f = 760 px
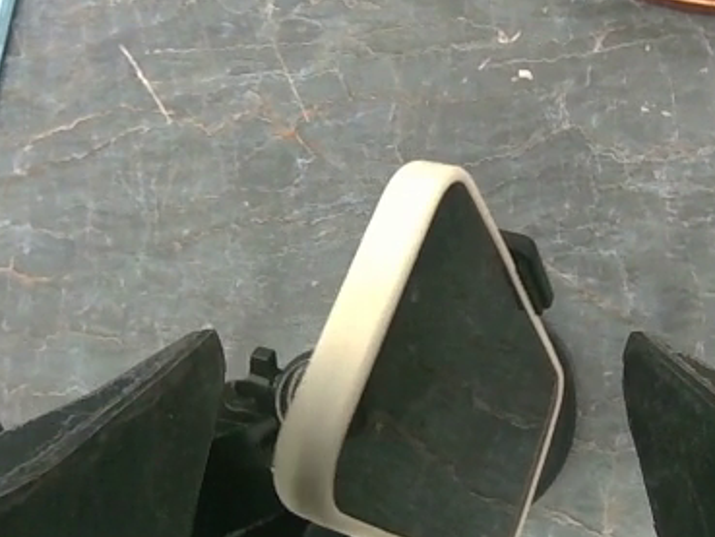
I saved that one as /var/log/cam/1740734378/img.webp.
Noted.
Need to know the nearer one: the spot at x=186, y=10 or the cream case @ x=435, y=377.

cream case @ x=435, y=377

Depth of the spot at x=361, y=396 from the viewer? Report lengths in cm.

13.8

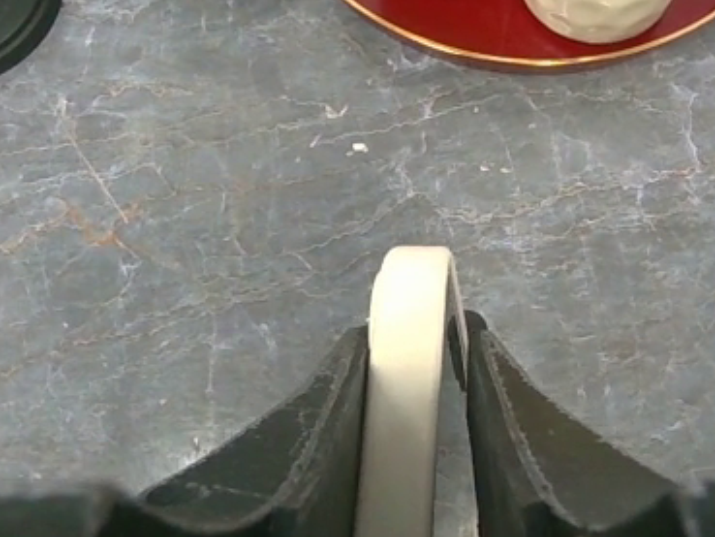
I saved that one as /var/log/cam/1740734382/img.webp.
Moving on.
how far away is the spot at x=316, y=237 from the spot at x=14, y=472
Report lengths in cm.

17.5

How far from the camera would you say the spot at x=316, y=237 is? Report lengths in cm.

37.7

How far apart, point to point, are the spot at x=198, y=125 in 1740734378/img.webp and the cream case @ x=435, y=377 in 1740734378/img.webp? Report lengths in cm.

32.5

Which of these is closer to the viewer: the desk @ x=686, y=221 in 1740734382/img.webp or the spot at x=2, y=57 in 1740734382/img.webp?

desk @ x=686, y=221 in 1740734382/img.webp

